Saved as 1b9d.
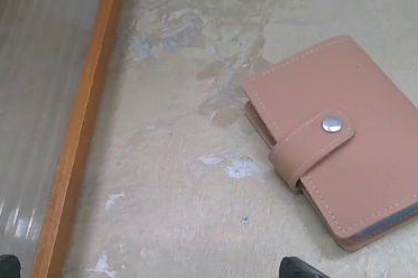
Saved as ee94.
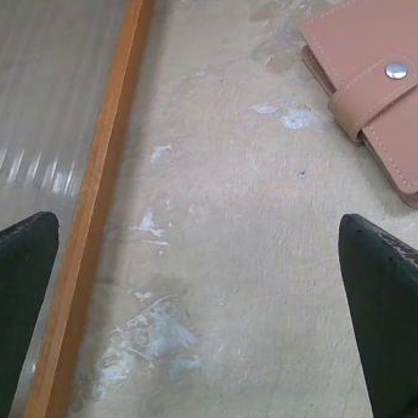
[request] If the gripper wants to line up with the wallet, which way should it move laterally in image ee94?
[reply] Right
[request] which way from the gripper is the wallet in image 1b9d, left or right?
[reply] Right
